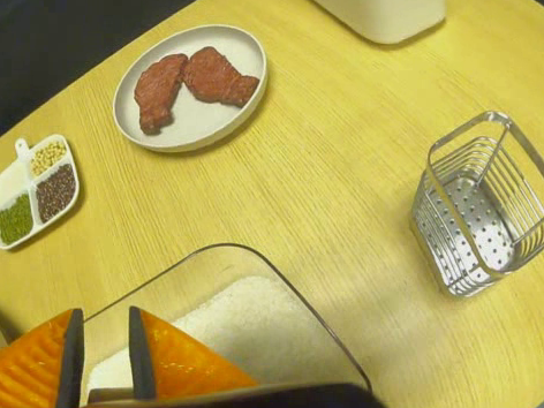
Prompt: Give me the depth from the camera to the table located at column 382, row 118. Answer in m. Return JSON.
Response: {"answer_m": 0.365}

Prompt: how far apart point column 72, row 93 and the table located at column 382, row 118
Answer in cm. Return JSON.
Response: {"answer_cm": 49.1}

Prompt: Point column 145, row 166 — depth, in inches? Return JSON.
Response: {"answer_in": 16.3}

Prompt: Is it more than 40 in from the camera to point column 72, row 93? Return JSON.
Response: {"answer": false}

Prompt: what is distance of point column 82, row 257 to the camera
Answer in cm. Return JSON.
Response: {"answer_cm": 37.8}

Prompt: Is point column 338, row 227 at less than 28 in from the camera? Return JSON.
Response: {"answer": true}

